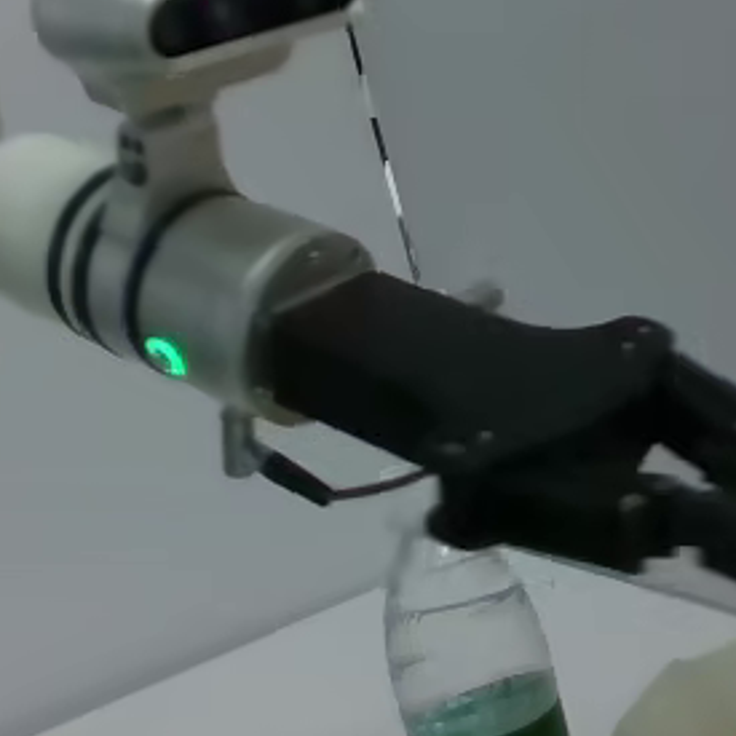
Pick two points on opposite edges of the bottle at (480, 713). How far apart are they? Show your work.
Actual size ≈ 5.7 cm
Endpoints: (408, 731), (558, 694)
Size in pixels = √((558 − 408)² + (731 − 694)²) = 154 px
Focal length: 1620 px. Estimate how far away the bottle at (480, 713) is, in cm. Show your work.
Distance from the camera = focal length × actual size / size in pixels = 1620 × 5.7 / 154 = 60.0 cm
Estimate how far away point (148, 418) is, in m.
1.00
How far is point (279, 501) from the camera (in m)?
1.04
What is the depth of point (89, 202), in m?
0.51
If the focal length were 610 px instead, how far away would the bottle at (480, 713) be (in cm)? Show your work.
Distance from the camera = focal length × actual size / size in pixels = 610 × 5.7 / 154 = 22.6 cm
